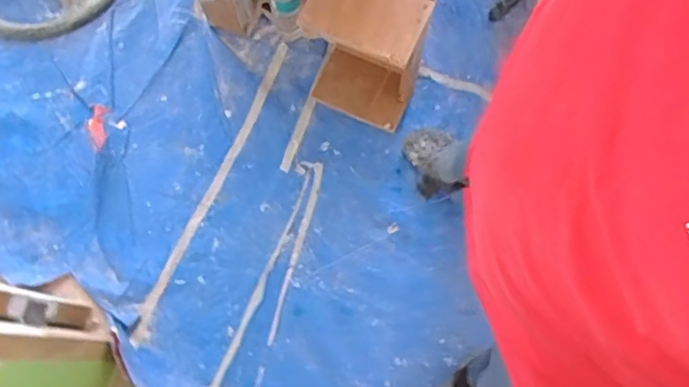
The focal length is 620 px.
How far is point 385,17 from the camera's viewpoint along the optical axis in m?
1.189

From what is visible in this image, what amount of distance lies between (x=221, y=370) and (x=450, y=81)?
882mm

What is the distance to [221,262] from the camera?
144.9 centimetres

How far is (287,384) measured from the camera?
137.2 cm

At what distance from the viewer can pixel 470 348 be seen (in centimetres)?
136.9

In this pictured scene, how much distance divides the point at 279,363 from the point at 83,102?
79.2cm

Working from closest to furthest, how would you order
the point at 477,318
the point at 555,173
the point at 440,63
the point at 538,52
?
the point at 555,173
the point at 538,52
the point at 477,318
the point at 440,63

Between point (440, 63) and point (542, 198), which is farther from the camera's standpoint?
point (440, 63)

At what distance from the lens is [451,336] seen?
4.544 ft

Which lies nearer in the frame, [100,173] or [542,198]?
[542,198]

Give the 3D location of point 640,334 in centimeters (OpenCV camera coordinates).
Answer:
(13.4, 6.3, 28.1)

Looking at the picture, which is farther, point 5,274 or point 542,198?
point 5,274

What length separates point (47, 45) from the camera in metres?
1.553

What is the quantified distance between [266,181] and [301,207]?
10.4 cm

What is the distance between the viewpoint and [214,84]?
5.081ft

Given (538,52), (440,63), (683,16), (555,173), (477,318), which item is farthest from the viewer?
(440,63)

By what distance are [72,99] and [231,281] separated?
604mm

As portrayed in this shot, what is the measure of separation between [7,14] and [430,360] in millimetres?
1343

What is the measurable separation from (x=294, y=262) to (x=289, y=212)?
4.72 inches

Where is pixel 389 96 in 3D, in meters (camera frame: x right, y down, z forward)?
(0.112, -0.242, 1.535)

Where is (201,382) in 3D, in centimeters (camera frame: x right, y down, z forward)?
(-31.2, 41.2, 137.4)

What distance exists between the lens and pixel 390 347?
139.0 centimetres

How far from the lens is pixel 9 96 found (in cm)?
152.8
